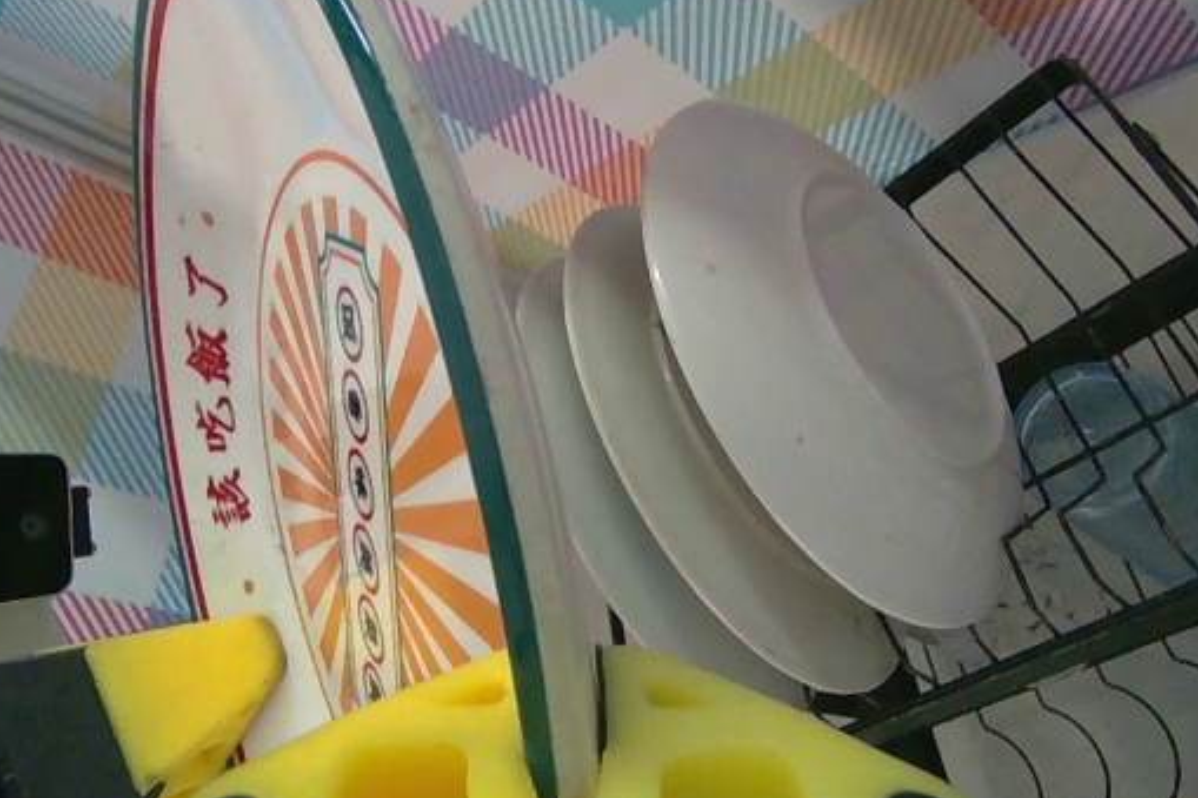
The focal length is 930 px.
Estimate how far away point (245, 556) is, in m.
0.224
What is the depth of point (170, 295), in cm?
21.8
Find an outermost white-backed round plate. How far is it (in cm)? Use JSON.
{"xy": [824, 333], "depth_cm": 27.0}
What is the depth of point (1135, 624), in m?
0.272
